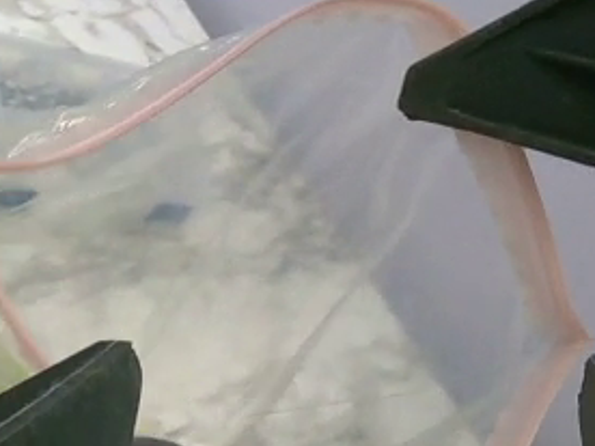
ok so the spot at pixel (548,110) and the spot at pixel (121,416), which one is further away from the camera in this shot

the spot at pixel (548,110)

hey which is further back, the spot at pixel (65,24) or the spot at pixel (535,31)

the spot at pixel (65,24)

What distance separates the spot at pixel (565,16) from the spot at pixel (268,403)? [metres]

around 0.451 m

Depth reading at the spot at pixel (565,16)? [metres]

around 0.209 m

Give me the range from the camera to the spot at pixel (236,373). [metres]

around 0.612 m

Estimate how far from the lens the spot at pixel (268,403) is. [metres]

around 0.612 m

